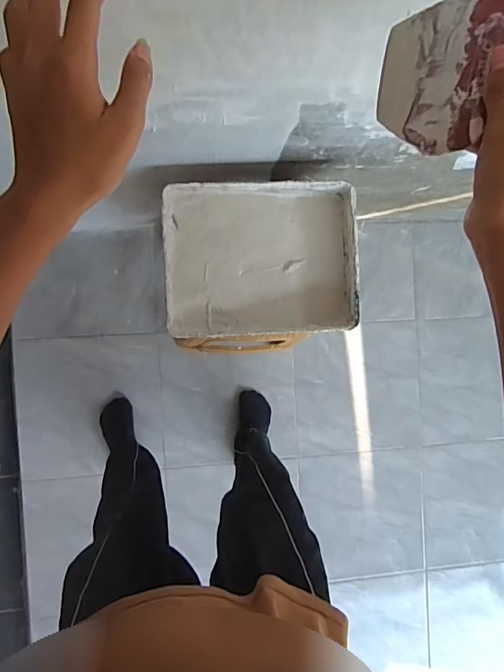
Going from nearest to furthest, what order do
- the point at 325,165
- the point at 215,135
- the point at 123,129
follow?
the point at 123,129 → the point at 215,135 → the point at 325,165

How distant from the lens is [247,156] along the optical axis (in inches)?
31.14

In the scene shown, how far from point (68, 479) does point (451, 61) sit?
4.117ft

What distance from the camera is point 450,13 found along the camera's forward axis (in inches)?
11.94

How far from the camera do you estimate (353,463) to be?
4.396ft

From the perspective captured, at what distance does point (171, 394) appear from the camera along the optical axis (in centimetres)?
129.2

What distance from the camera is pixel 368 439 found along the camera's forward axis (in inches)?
52.92

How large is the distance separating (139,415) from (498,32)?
1167 mm

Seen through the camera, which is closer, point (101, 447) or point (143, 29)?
point (143, 29)

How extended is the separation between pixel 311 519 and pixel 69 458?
719 millimetres

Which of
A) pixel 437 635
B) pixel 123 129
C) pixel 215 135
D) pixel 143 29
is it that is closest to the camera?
pixel 123 129

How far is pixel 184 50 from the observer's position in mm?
486

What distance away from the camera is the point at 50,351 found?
125.0 centimetres

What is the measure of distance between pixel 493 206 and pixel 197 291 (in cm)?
60.1

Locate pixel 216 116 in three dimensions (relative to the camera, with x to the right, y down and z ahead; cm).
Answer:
(-5.2, -31.8, 64.2)

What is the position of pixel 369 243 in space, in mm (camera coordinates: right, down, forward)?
(359, -283, 1362)

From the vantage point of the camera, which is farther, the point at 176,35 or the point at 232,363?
the point at 232,363

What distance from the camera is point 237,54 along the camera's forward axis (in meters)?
0.502

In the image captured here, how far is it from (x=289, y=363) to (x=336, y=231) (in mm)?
547

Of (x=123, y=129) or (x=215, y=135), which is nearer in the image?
(x=123, y=129)

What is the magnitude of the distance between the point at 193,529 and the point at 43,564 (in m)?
0.408

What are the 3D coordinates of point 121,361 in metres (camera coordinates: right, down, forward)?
(-0.375, 0.073, 1.271)

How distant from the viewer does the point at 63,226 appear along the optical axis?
0.924ft
